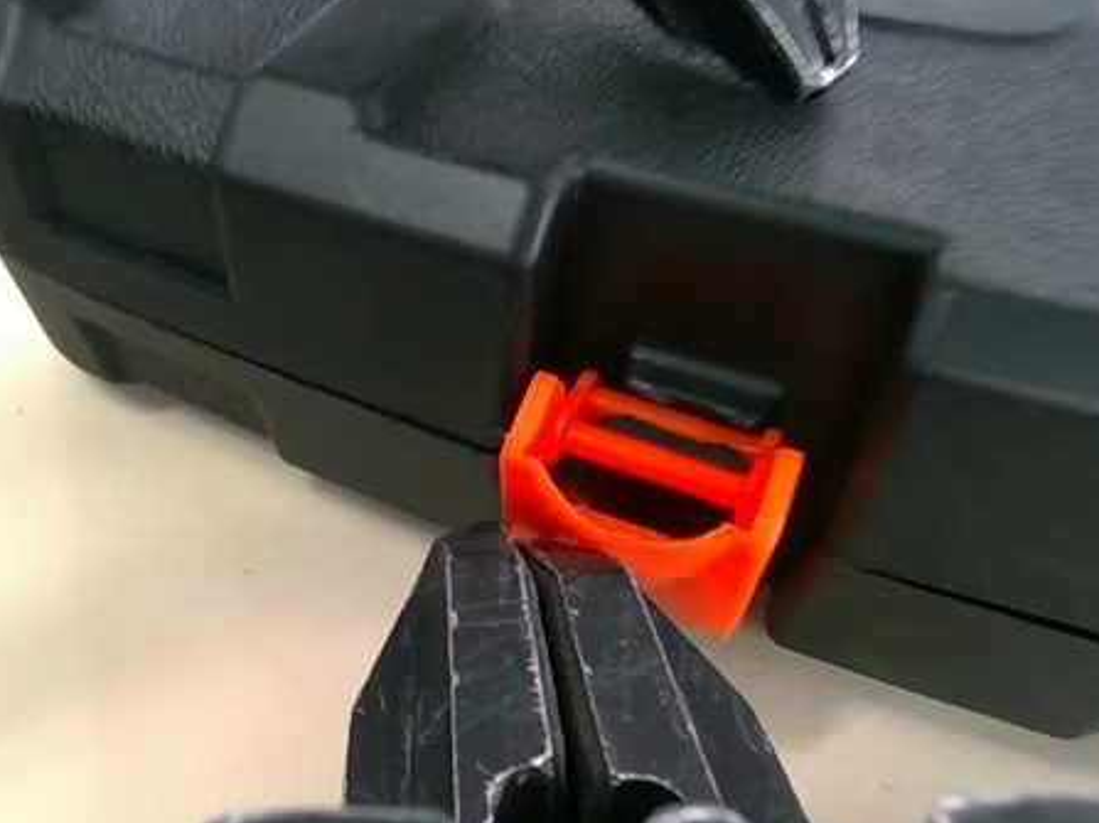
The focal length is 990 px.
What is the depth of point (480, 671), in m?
0.068
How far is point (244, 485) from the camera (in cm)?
15.5
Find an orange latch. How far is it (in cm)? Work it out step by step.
Location: (701, 576)
Edges: (514, 425), (772, 545)
Size in the image = √((772 - 514)² + (545 - 425)²) = 285 px
Real size ≈ 3.0 cm
Distance = focal length × real size / size in the image = 990 × 3.0 / 285 = 10.4 cm
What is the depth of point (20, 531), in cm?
15.1
